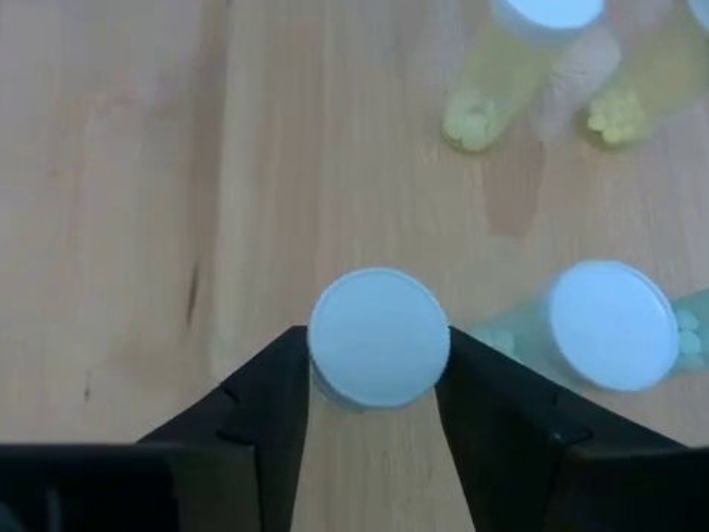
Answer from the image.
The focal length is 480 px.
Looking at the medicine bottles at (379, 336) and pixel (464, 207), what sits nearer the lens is the medicine bottles at (379, 336).
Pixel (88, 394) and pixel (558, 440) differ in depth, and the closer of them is pixel (558, 440).
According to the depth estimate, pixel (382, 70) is 184 millimeters from the camera.
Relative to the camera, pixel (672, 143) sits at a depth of 191 millimeters.
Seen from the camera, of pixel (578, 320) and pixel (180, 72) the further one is pixel (180, 72).
